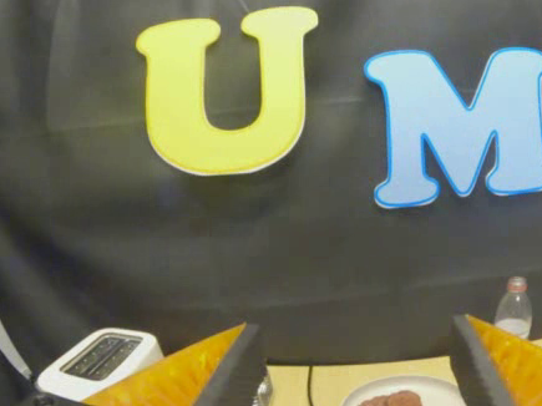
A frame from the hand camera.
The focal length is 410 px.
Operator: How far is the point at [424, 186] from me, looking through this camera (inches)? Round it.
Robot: 26
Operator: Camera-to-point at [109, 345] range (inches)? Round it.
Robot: 24
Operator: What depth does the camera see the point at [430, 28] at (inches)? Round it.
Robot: 25
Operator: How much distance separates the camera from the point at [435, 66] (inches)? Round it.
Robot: 25
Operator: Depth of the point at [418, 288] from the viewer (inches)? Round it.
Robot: 27
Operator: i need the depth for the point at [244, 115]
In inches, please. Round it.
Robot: 28
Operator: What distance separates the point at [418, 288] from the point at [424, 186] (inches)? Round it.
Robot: 9
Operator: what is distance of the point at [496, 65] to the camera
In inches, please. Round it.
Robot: 24
